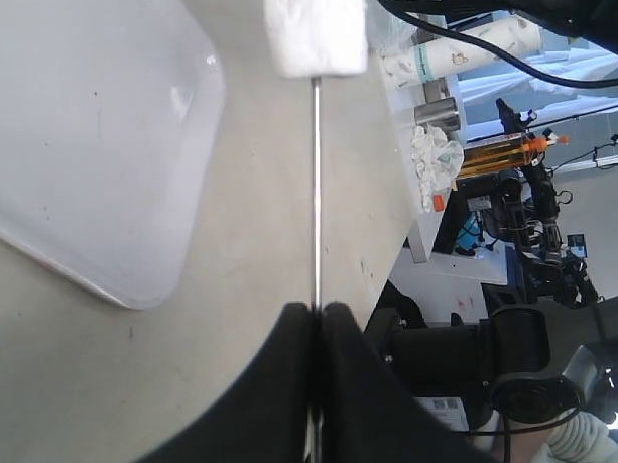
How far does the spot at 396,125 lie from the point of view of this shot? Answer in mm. I'd say 864 mm.
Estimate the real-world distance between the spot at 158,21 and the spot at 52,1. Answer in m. roughly 0.078 m
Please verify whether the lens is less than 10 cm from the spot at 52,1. No
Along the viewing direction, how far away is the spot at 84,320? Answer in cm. Somewhere near 21.9 cm.
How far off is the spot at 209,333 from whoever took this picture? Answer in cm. It's 29.5 cm away.
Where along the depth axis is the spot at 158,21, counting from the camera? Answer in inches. Estimated at 11.8 in.
